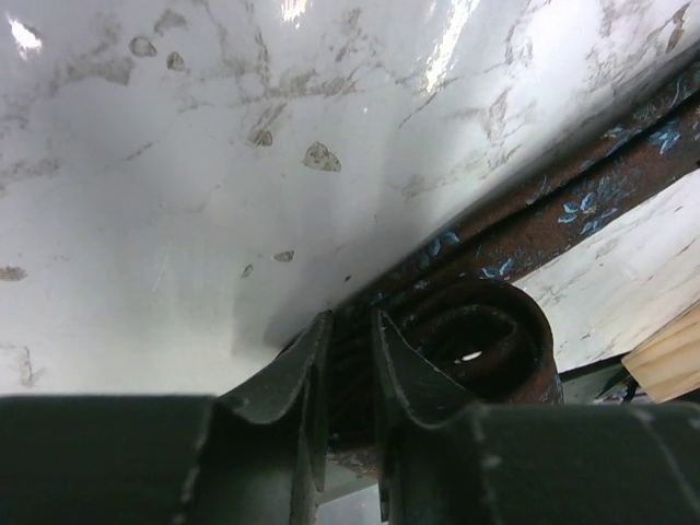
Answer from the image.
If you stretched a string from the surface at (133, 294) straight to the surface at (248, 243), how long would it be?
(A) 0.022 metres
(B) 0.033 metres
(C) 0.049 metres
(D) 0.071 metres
(B)
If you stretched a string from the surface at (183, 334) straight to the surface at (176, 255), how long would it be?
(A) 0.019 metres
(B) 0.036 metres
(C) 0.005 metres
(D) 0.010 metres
(B)
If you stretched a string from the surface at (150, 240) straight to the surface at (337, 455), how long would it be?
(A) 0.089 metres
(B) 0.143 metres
(A)
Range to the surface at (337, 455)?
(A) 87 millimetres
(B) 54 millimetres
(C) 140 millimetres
(C)
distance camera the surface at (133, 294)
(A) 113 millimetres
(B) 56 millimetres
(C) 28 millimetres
(A)
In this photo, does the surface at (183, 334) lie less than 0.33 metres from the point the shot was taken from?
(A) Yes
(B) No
(A)
